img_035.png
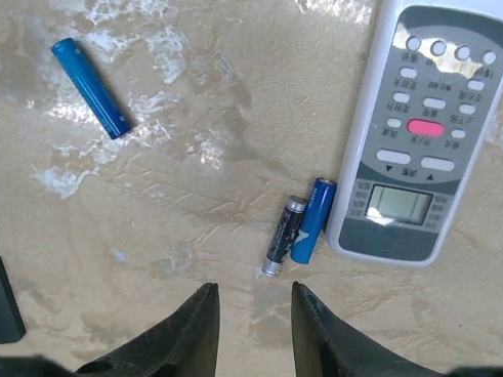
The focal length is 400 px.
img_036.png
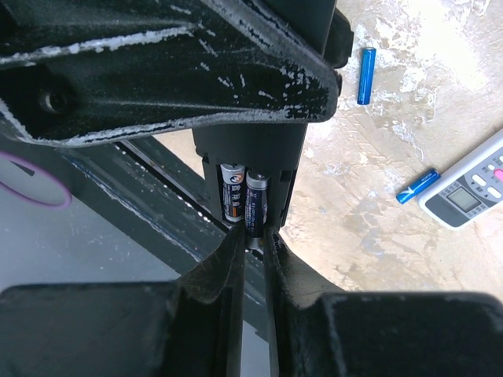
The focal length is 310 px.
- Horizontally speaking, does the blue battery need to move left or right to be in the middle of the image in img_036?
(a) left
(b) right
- a
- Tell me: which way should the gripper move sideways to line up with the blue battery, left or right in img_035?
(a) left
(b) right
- a
